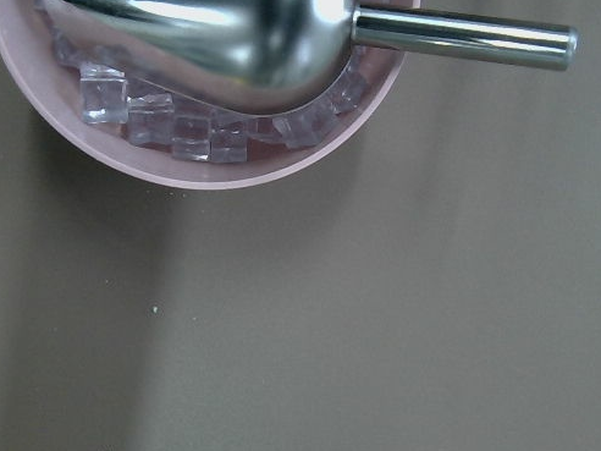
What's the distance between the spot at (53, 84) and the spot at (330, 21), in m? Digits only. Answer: 0.142
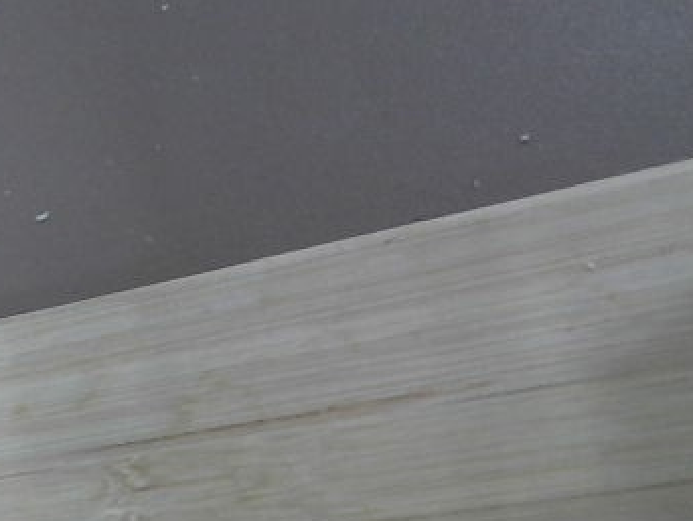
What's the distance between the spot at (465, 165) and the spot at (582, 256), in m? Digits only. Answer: 0.042
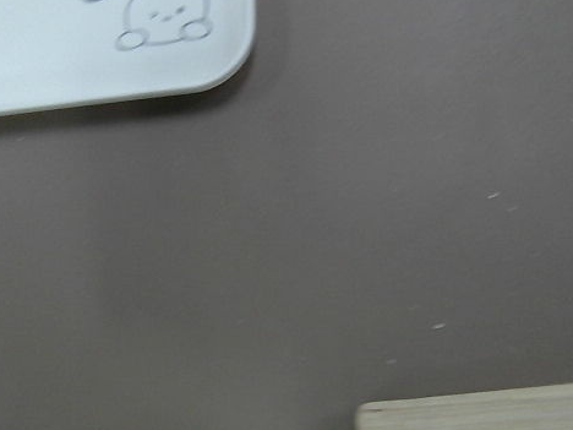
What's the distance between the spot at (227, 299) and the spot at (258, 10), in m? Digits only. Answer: 0.167
